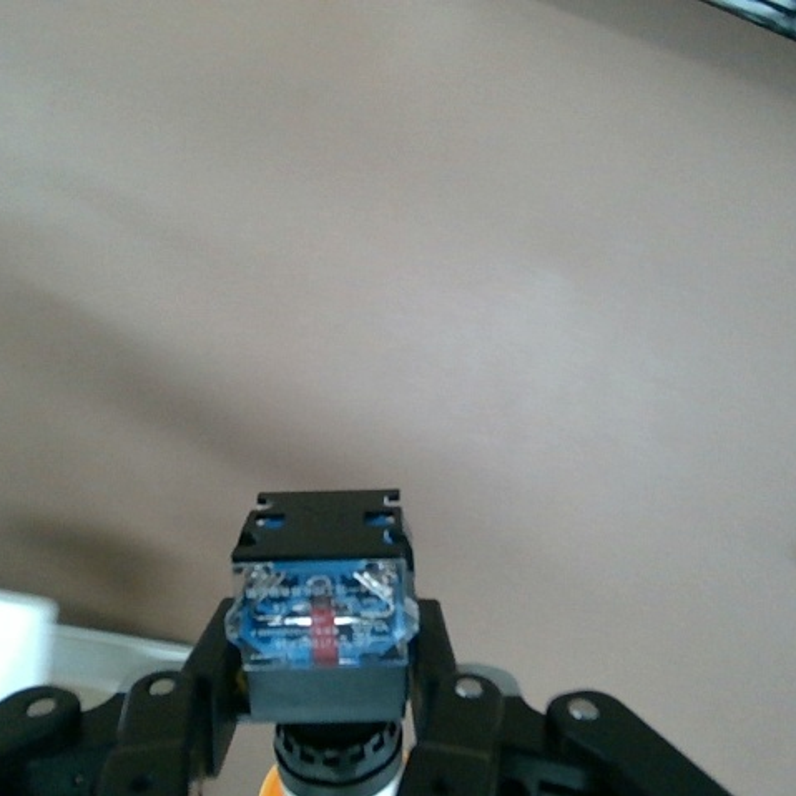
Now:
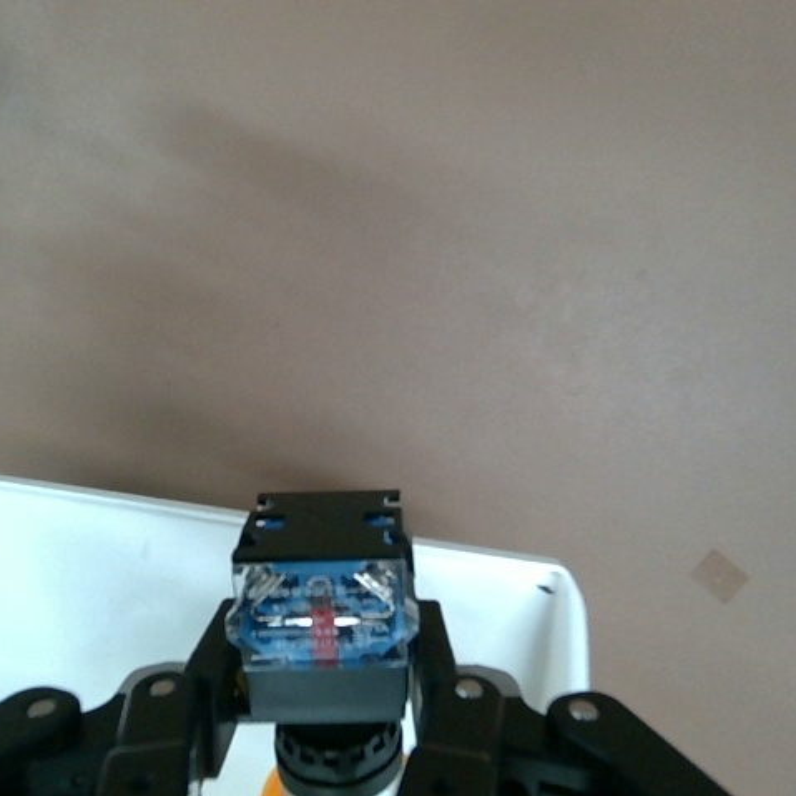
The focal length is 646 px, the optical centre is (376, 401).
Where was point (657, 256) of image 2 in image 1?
[350, 312]
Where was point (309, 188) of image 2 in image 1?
[44, 243]
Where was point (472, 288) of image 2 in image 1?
[187, 337]
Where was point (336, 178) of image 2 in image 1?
[67, 234]
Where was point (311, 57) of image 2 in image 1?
[46, 122]
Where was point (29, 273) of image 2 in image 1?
out of view
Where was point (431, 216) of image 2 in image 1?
[151, 271]
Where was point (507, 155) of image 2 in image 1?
[218, 217]
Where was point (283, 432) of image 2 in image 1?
[20, 467]
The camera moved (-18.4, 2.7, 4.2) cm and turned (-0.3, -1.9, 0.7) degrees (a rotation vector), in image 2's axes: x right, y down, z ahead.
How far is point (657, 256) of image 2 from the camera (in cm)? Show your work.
Match in image 1: (350, 312)
Lens distortion: small
Corrected for the turn = (350, 312) rotated by (0.3, 1.9, -0.7) degrees = (370, 309)
Parallax in x = 370 - 657 = -287 px
Pixels from centre = 370 - 376 = -6 px
Depth = (focal length * move right - pixels from centre * move ahead) / parallax = (646 * (-18.4) - (-6) * 4.2) / (-287) = (-11886.4 - (-25.2)) / (-287) = -11861.2 / (-287) = 41.3 cm
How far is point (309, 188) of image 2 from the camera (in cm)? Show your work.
Match in image 1: (44, 243)
Lens distortion: small
Corrected for the turn = (44, 243) rotated by (0.3, 1.9, -0.7) degrees = (68, 246)
Parallax in x = 68 - 309 = -241 px
Pixels from centre = 68 - 376 = -308 px
Depth = (focal length * move right - pixels from centre * move ahead) / parallax = (646 * (-18.4) - (-308) * 4.2) / (-241) = (-11886.4 - (-1293.6)) / (-241) = -10592.8 / (-241) = 44.0 cm
